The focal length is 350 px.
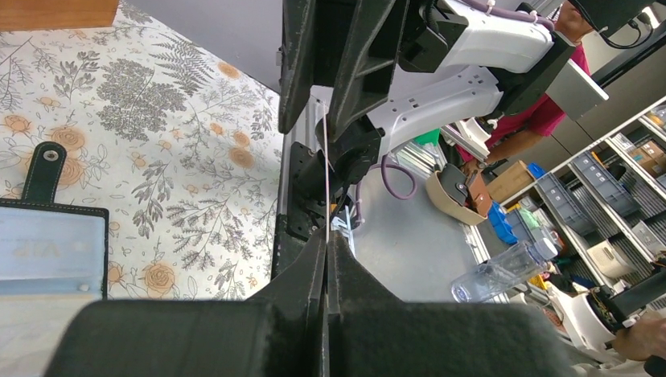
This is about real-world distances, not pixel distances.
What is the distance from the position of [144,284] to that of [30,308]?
3.15 inches

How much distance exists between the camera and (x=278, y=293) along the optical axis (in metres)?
0.079

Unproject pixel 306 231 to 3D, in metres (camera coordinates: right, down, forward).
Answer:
(-0.036, 0.059, 0.471)

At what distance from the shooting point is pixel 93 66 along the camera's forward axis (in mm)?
427

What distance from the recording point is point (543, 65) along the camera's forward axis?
0.436m

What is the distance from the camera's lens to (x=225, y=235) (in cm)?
39.4

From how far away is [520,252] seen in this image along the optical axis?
556mm

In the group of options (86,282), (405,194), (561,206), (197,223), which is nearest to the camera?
(86,282)

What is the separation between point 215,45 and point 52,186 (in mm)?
452

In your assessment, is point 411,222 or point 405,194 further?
point 405,194

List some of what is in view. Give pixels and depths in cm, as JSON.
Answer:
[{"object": "open card holder", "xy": [47, 235], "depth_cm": 27.2}]

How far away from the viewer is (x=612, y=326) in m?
0.782

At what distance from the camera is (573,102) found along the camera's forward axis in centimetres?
91.7

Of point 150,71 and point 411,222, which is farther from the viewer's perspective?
point 411,222

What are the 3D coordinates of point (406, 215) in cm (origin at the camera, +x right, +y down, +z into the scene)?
(15.1, 5.5, 70.9)

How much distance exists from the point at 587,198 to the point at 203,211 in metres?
4.290

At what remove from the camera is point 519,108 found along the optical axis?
0.497 meters

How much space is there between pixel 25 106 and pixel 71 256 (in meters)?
0.178
